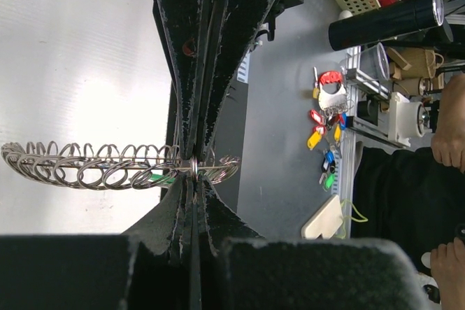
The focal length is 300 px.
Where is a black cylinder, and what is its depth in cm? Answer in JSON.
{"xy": [412, 15], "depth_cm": 60.5}
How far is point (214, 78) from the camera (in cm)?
10.9
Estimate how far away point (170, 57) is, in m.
0.108
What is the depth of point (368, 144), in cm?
94.5
